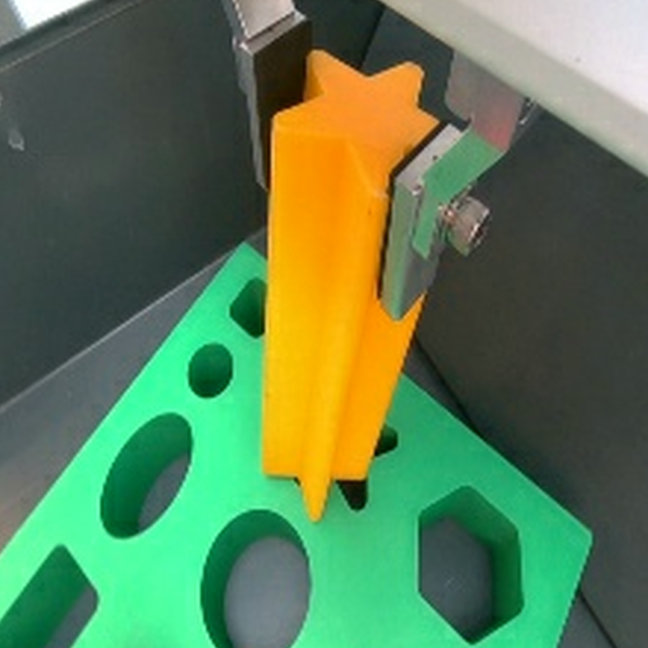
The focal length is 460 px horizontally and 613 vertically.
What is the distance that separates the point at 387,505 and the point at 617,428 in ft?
0.406

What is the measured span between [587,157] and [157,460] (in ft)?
0.909

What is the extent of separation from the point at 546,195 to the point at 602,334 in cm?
6.4

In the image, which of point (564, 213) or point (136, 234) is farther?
point (136, 234)

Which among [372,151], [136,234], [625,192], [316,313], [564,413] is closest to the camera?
[372,151]

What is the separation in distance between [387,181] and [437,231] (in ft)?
0.052

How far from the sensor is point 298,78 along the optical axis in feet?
0.459

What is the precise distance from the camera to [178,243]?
0.336 meters

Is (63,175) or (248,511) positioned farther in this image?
(63,175)

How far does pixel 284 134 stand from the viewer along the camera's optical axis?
0.120 meters

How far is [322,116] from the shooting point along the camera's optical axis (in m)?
0.124

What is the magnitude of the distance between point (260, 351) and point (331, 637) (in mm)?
118

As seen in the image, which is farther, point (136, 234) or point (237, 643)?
point (136, 234)

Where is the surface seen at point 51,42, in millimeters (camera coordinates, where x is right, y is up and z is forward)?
(-149, 115, 244)

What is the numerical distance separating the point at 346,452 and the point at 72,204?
0.699 ft

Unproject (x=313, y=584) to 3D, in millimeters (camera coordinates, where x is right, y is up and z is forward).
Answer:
(-5, -93, 220)

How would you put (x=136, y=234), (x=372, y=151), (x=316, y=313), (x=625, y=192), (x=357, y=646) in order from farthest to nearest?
(x=136, y=234)
(x=625, y=192)
(x=357, y=646)
(x=316, y=313)
(x=372, y=151)

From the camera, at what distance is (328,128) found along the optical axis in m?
0.121

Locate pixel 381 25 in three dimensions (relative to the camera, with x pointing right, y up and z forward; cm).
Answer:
(4.2, 16.4, 33.1)

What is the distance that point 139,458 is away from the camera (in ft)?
0.868

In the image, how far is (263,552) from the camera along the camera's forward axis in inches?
10.56

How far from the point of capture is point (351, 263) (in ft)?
0.429

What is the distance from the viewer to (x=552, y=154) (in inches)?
10.07
